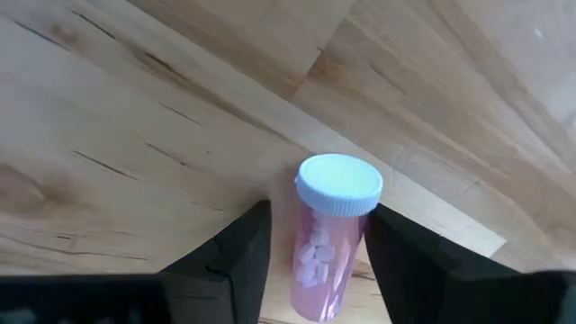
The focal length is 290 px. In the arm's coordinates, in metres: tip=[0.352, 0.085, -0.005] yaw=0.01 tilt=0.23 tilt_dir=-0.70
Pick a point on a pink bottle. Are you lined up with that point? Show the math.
Pink bottle: at (326, 236)
Going straight down, the gripper lands at: (322, 212)
Error right in the image ≈ -0.004 m
Error up in the image ≈ 0.006 m (as if seen from straight overhead; perspective puts the point's pixel below the landing spot)
Image right, in the arm's axes = (cos(yaw), sin(yaw)) = (cos(0.01), sin(0.01)) = (1.000, 0.010)
Image up, in the arm's axes = (-sin(yaw), cos(yaw)) = (-0.010, 1.000)
Move = error right × image right + error up × image up = -0.004 × (1.000, 0.010) + 0.006 × (-0.010, 1.000) = (-0.004, 0.006) m
Target = tip + move = (0.352, 0.085) + (-0.004, 0.006) = (0.348, 0.091) m
Distance to move = √((-0.004)² + 0.006²) = 0.007 m
Lined up (within 0.02 m)? 0.007 < 0.02, so yes
